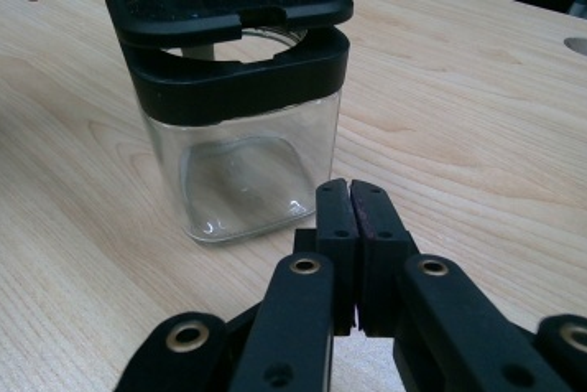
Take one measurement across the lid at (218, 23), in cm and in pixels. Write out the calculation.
Physical span ~ 6.7 cm
Endpoints: (114, 23), (337, 23)
Span in pixels = 337 - 114 = 223 px
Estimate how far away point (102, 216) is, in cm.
16.7
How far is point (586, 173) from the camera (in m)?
0.212
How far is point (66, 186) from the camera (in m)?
0.179
